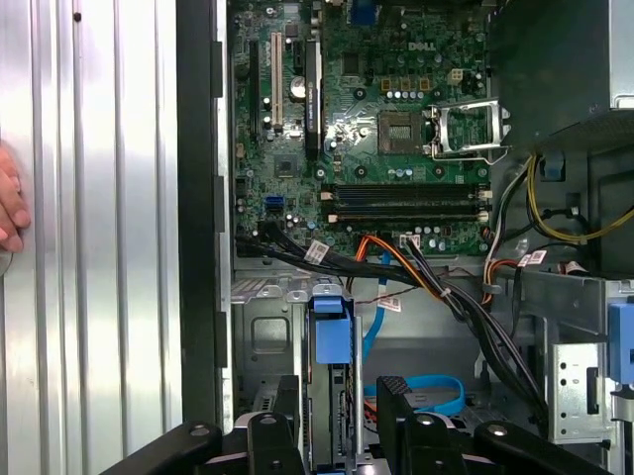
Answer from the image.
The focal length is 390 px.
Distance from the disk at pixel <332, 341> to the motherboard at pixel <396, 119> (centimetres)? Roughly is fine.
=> 24 centimetres
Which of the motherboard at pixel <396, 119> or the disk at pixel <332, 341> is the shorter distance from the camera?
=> the disk
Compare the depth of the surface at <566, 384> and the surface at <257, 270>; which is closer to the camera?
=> the surface at <566, 384>
